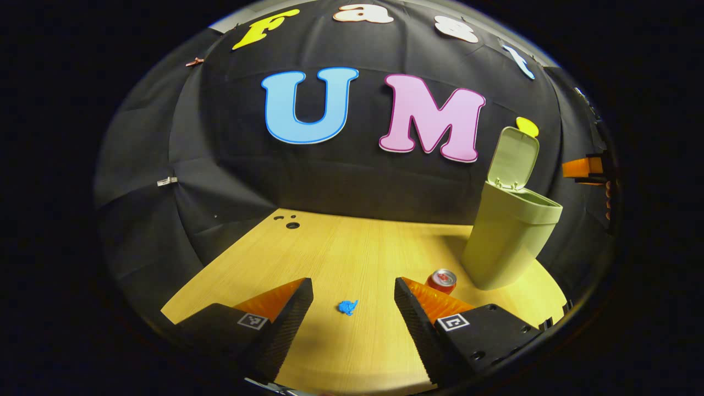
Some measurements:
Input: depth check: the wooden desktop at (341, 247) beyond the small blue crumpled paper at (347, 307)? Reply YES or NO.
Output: YES
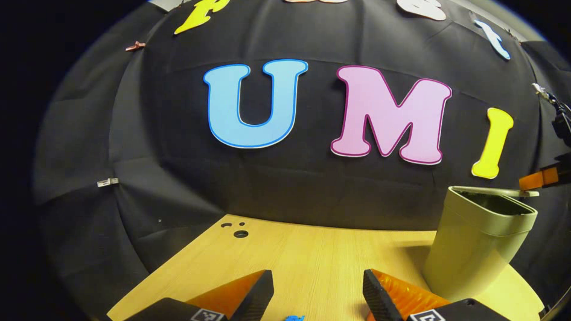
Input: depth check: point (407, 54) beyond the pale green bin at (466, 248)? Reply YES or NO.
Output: YES
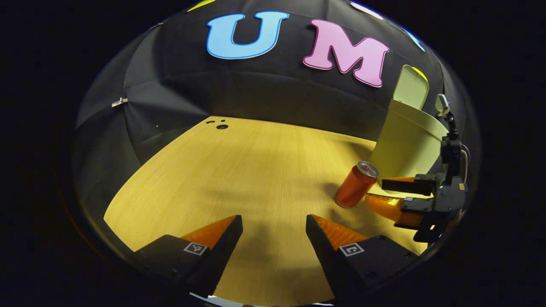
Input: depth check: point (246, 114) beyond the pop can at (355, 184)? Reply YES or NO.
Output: YES
